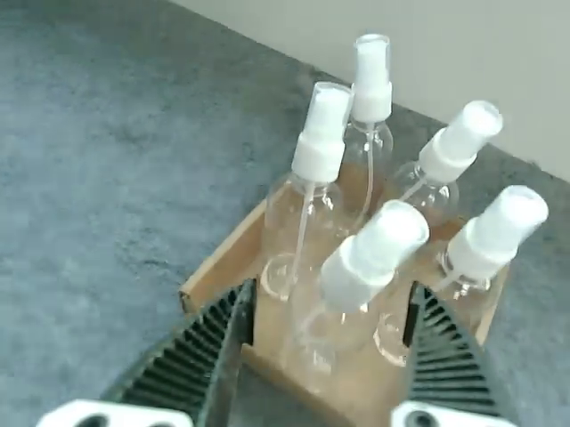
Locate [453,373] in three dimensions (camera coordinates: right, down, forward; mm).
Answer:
(34, 34, 85)

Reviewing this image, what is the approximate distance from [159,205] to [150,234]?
27mm

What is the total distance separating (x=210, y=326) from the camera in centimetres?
9.9

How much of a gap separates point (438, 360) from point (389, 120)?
33.8 cm

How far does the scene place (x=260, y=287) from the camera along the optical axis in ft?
0.875

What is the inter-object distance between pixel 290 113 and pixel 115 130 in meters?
0.156

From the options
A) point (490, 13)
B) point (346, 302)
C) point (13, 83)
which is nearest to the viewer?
point (346, 302)

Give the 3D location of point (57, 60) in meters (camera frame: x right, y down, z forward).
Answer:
(-0.231, -0.150, 0.391)

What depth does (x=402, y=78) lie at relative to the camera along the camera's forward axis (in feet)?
1.298

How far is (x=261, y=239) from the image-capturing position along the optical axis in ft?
0.909

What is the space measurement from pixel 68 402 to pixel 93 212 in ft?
0.422

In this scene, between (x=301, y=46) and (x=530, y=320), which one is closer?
(x=530, y=320)

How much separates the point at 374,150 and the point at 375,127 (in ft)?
0.051

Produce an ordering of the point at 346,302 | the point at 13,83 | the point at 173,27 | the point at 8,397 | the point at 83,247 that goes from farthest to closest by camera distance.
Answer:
the point at 173,27 → the point at 13,83 → the point at 83,247 → the point at 8,397 → the point at 346,302

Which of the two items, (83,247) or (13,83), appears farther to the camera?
(13,83)

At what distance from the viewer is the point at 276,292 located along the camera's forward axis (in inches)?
10.46

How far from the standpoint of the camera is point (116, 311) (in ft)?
0.815

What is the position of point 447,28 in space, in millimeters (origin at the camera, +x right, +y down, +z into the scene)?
(130, -158, 344)

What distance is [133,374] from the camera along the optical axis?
8.0 cm

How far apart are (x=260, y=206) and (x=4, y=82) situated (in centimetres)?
28.7

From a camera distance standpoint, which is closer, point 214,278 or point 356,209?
point 214,278

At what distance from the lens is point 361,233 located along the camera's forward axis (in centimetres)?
13.8

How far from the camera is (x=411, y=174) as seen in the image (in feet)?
0.733
